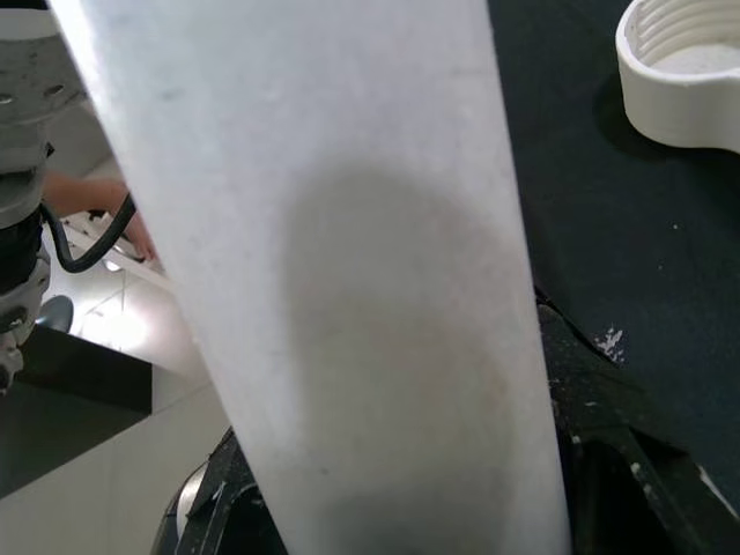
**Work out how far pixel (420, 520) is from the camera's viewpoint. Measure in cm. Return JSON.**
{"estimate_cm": 5.7}

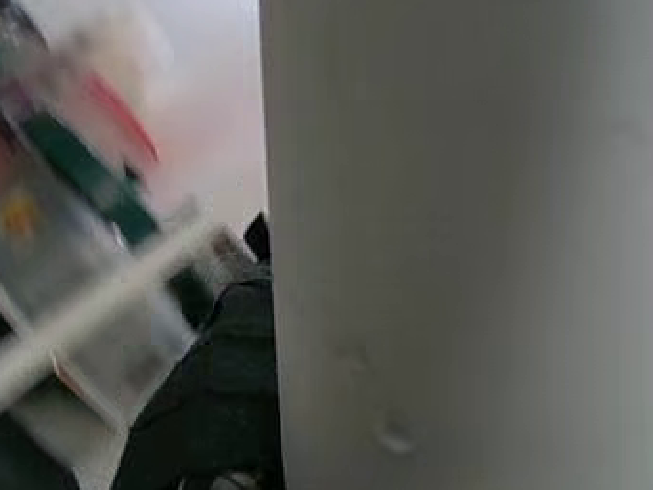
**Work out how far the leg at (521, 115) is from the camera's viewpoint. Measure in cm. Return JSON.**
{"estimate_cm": 5.4}

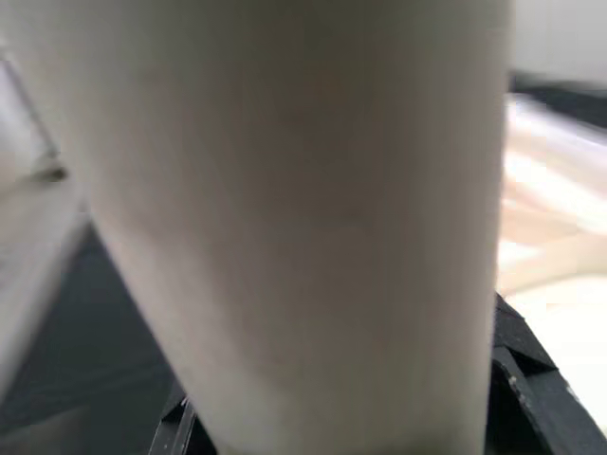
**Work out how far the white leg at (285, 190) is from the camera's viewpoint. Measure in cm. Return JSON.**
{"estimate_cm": 4.4}

